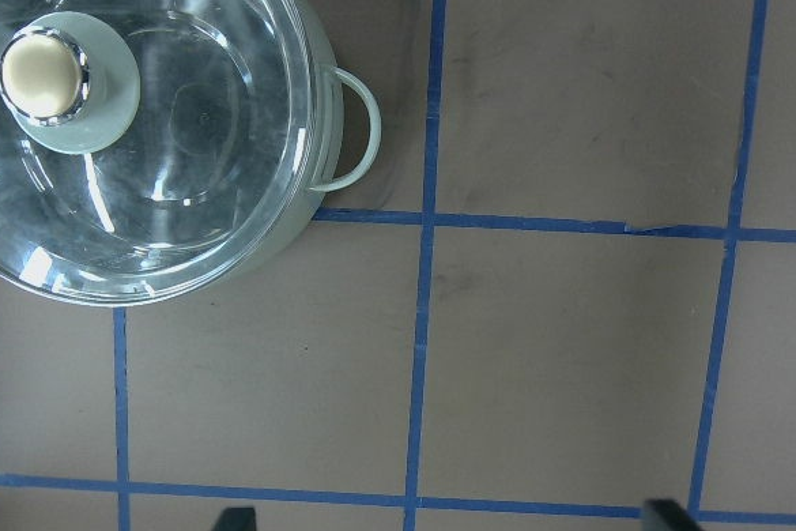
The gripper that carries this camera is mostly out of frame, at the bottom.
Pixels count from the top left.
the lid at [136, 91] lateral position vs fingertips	left by 145 millimetres
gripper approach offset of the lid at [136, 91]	172 millimetres
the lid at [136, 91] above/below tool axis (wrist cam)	up by 140 millimetres
